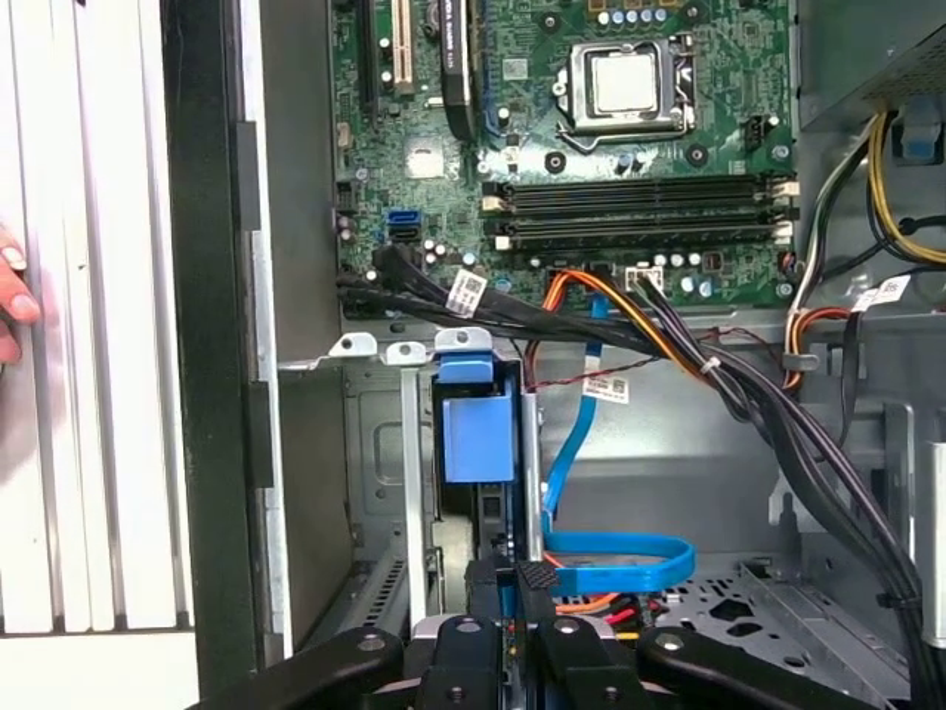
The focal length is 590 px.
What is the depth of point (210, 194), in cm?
16.7
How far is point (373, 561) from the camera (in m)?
0.340
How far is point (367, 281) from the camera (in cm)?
28.9
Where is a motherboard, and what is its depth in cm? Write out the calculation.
Position in the image: (523, 141)
Edge pixels: (336, 153), (793, 153)
Span in the image = 793 - 336 = 457 px
Physical span ≈ 24.5 cm
Depth = focal length * physical span / span in the image = 590 * 24.5 / 457 = 31.6 cm
